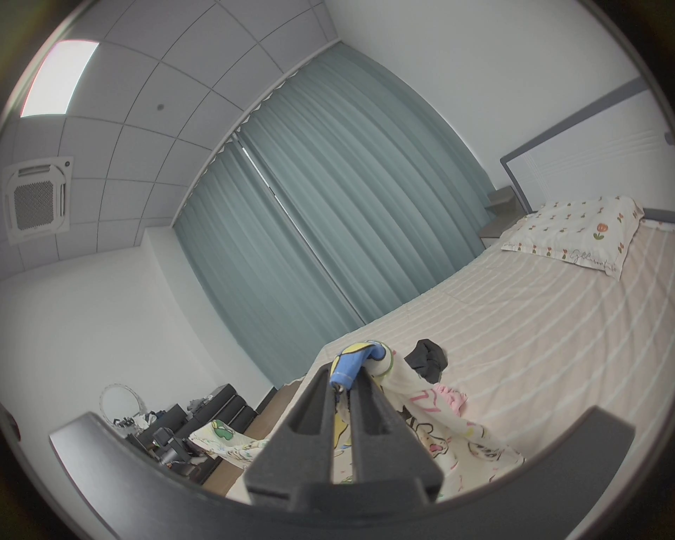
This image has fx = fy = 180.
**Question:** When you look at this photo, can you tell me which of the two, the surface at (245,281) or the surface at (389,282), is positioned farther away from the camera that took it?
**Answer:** The farther one is the surface at (245,281).

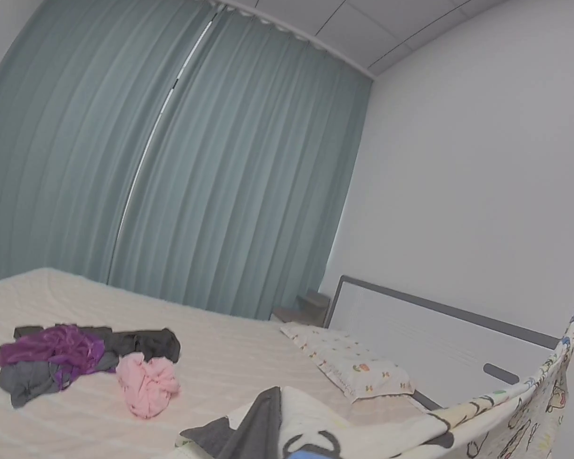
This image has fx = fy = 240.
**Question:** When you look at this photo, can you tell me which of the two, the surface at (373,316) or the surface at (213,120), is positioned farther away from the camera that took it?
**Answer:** The farther one is the surface at (213,120).

